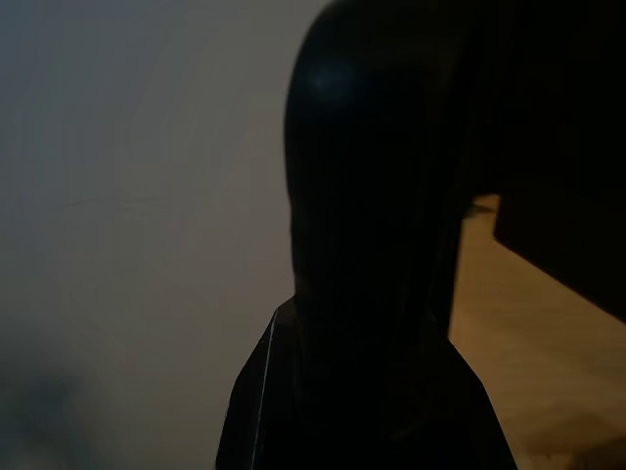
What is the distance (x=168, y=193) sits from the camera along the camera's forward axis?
1.207 feet

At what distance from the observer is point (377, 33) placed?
6.0 centimetres

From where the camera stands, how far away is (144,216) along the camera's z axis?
379mm

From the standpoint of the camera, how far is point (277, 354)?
2.86 inches

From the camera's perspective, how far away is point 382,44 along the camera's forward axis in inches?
2.16

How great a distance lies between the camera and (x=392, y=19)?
0.224 ft
